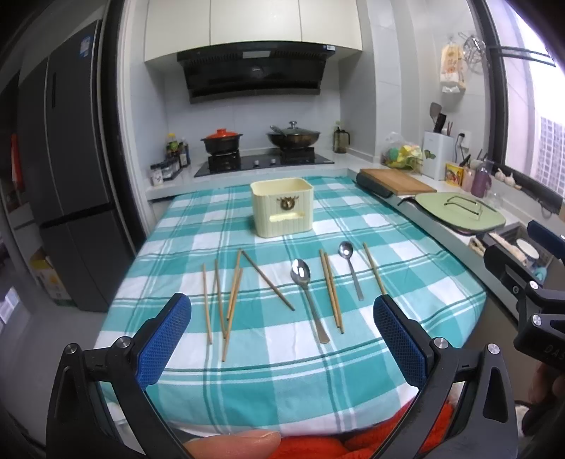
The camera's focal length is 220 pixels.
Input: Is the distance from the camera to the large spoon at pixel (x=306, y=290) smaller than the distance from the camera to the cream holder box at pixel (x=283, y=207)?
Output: Yes.
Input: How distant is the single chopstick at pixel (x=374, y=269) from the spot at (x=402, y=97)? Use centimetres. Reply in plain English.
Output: The Euclidean distance from the spot at (x=402, y=97) to the single chopstick at pixel (x=374, y=269) measures 112.3 cm.
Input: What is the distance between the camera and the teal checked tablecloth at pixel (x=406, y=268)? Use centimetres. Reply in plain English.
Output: The range from the camera to the teal checked tablecloth at pixel (x=406, y=268) is 43.9 cm.
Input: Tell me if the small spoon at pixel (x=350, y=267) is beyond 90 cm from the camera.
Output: No.
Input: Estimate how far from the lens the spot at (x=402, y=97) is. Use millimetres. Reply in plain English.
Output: From the lens, the spot at (x=402, y=97) is about 945 mm away.
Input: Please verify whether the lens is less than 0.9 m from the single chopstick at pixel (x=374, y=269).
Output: Yes.
